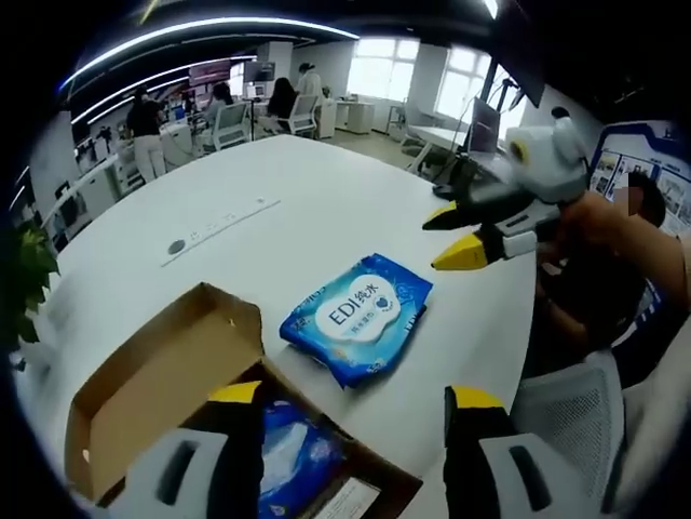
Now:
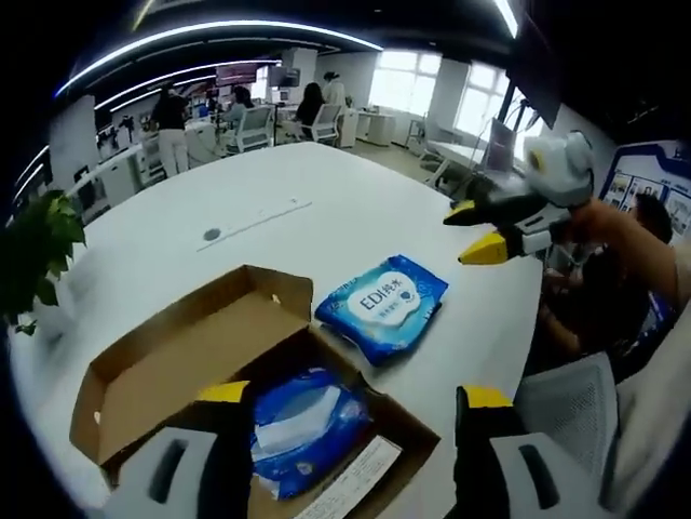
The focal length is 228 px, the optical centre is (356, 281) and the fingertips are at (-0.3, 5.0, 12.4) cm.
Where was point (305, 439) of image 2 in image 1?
[274, 483]
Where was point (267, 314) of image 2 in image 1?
[226, 338]
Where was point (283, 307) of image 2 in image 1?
[239, 333]
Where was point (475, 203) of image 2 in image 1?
[456, 204]
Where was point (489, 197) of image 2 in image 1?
[471, 195]
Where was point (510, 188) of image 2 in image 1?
[494, 176]
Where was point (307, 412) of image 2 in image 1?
[273, 453]
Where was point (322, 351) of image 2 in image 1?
[281, 387]
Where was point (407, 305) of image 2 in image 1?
[384, 314]
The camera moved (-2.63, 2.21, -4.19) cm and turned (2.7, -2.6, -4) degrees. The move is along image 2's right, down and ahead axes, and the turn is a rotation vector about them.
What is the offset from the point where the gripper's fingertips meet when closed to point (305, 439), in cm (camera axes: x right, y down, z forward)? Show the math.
Same point in image 1: (274, 483)
Lens distortion: too large to triangulate
Depth ≈ 14.7 cm
Right of the camera ≈ -4.0 cm
Down from the camera ≈ 12.6 cm
Offset = (right, down, depth) - fingertips = (-4.0, 12.6, 14.7) - (-0.3, 5.0, 12.4) = (-3.7, 7.6, 2.3) cm
Would closing now pinch that exact spot? no
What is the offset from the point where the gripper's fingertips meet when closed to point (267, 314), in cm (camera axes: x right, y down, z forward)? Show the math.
Same point in image 1: (226, 338)
Lens distortion: too large to triangulate
Depth ≈ 22.9 cm
Right of the camera ≈ -9.5 cm
Down from the camera ≈ 3.5 cm
Offset = (right, down, depth) - fingertips = (-9.5, 3.5, 22.9) - (-0.3, 5.0, 12.4) = (-9.2, -1.5, 10.5) cm
Would closing now pinch that exact spot? no
